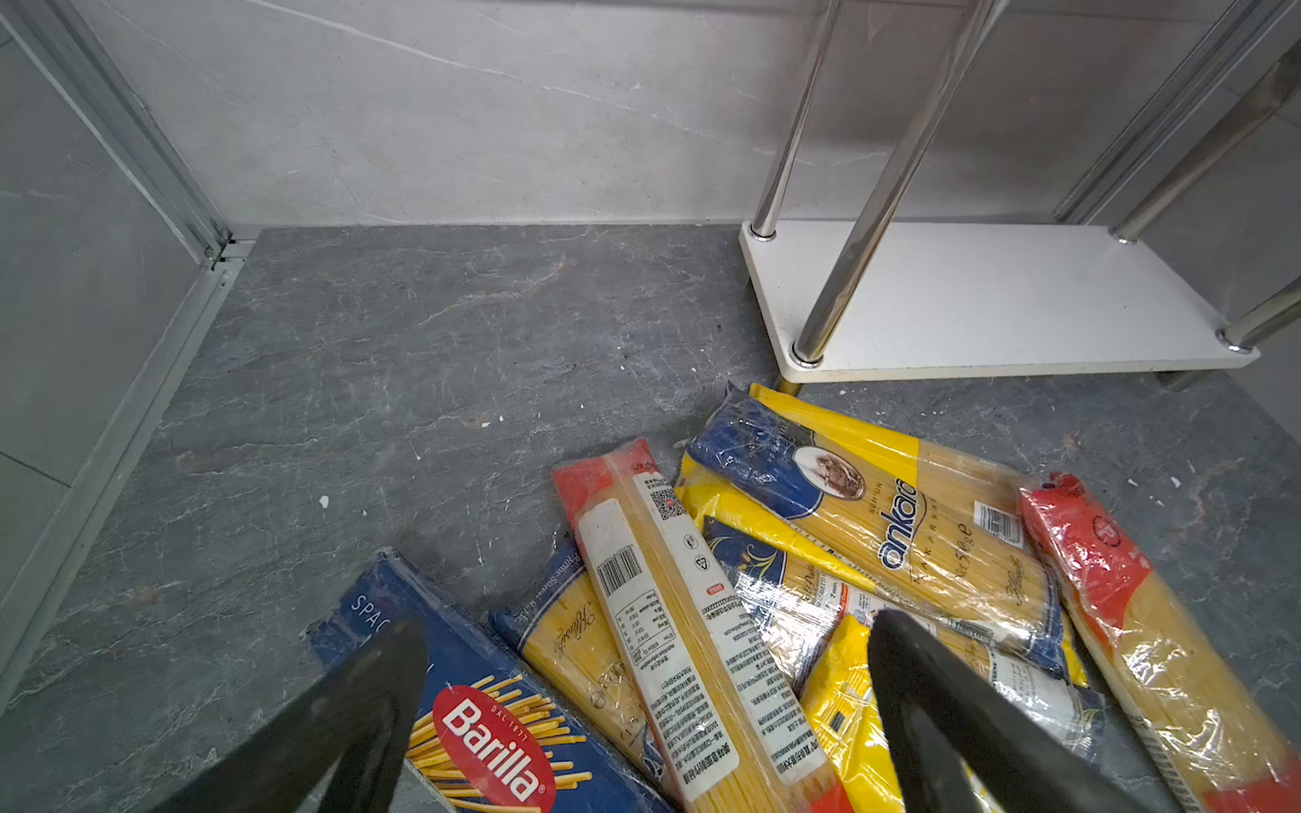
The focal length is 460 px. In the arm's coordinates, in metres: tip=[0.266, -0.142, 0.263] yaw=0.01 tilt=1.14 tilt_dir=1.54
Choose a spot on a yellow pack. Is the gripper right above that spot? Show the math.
Yellow pack: pixel (841, 676)
Going straight down, the gripper lands at: (613, 731)
Gap right in the picture ~ 0.139 m
Gap up in the picture ~ 0.024 m
Picture right, in the arm's axes = (cos(yaw), sin(yaw)) = (cos(0.01), sin(0.01)) = (1.000, 0.010)
Picture up, in the arm's axes = (-sin(yaw), cos(yaw)) = (-0.010, 1.000)
Move = gap right * picture right + gap up * picture up = 0.139 * (1.000, 0.010) + 0.024 * (-0.010, 1.000) = (0.139, 0.025) m
Target = tip + move = (0.266, -0.142) + (0.139, 0.025) = (0.405, -0.117) m
Distance to move = sqrt(0.139**2 + 0.025**2) = 0.141 m
Lined up (within 0.02 m)? 0.141 >= 0.02, so no
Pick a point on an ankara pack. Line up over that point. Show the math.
Ankara pack: pixel (909, 543)
Going straight down, the gripper lands at: (613, 731)
Gap right in the picture ~ 0.203 m
Gap up in the picture ~ 0.098 m
Picture right, in the arm's axes = (cos(yaw), sin(yaw)) = (cos(0.01), sin(0.01)) = (1.000, 0.010)
Picture up, in the arm's axes = (-sin(yaw), cos(yaw)) = (-0.010, 1.000)
Move = gap right * picture right + gap up * picture up = 0.203 * (1.000, 0.010) + 0.098 * (-0.010, 1.000) = (0.202, 0.100) m
Target = tip + move = (0.266, -0.142) + (0.202, 0.100) = (0.468, -0.042) m
Distance to move = sqrt(0.202**2 + 0.100**2) = 0.225 m
Already lined up (within 0.02 m)? 0.225 >= 0.02, so no
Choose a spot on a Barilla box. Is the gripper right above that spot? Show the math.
Barilla box: pixel (493, 739)
Going straight down, the gripper lands at: (613, 731)
Gap right in the picture ~ -0.065 m
Gap up in the picture ~ -0.004 m
Picture right, in the arm's axes = (cos(yaw), sin(yaw)) = (cos(0.01), sin(0.01)) = (1.000, 0.010)
Picture up, in the arm's axes = (-sin(yaw), cos(yaw)) = (-0.010, 1.000)
Move = gap right * picture right + gap up * picture up = -0.065 * (1.000, 0.010) + (-0.004) * (-0.010, 1.000) = (-0.065, -0.005) m
Target = tip + move = (0.266, -0.142) + (-0.065, -0.005) = (0.201, -0.147) m
Distance to move = sqrt((-0.065)**2 + (-0.005)**2) = 0.065 m
Lined up (within 0.02 m)? 0.065 >= 0.02, so no
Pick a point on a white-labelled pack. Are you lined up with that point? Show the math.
White-labelled pack: pixel (676, 634)
Going straight down, the gripper lands at: (613, 731)
Gap right in the picture ~ 0.034 m
Gap up in the picture ~ 0.042 m
Picture right, in the arm's axes = (cos(yaw), sin(yaw)) = (cos(0.01), sin(0.01)) = (1.000, 0.010)
Picture up, in the arm's axes = (-sin(yaw), cos(yaw)) = (-0.010, 1.000)
Move = gap right * picture right + gap up * picture up = 0.034 * (1.000, 0.010) + 0.042 * (-0.010, 1.000) = (0.034, 0.042) m
Target = tip + move = (0.266, -0.142) + (0.034, 0.042) = (0.300, -0.100) m
Distance to move = sqrt(0.034**2 + 0.042**2) = 0.054 m
Lined up (within 0.02 m)? 0.054 >= 0.02, so no
